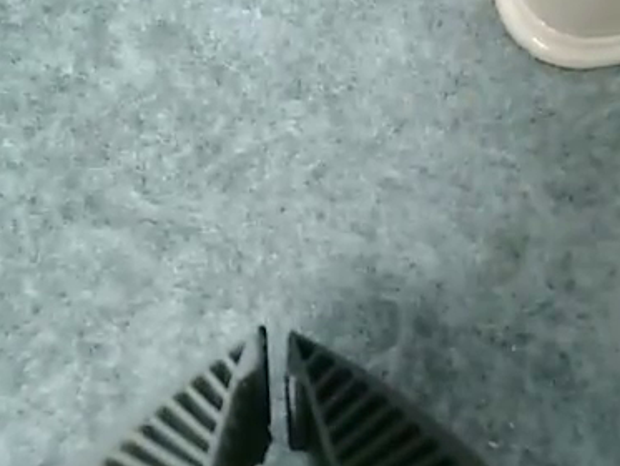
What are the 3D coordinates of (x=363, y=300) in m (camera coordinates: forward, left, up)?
(0.157, -0.011, -0.014)

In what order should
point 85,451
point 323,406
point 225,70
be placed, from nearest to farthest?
point 323,406 < point 85,451 < point 225,70

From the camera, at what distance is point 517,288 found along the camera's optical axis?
6.11 inches

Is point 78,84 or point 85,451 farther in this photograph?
point 78,84

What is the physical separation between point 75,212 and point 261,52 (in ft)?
0.179

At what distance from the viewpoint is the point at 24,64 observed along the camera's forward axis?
17.6 centimetres

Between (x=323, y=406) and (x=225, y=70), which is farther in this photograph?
(x=225, y=70)

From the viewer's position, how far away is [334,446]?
0.100 m

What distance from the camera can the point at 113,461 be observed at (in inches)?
3.86

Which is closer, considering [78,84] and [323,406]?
[323,406]

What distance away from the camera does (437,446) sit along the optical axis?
0.321 ft

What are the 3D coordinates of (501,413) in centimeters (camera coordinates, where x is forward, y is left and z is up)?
(14.9, -3.9, -3.6)

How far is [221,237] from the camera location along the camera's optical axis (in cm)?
16.2

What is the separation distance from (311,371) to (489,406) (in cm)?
4.7

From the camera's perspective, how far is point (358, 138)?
6.55 inches

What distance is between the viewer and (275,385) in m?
0.153

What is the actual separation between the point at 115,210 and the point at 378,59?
0.067 metres

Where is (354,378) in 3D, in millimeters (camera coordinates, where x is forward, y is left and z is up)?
(116, -7, -23)

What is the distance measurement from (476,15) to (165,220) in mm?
84

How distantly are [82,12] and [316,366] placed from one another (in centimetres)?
10.6

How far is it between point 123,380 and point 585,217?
10.3 centimetres

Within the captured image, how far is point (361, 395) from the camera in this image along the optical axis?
0.114 metres

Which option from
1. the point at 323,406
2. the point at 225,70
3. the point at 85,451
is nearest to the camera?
the point at 323,406
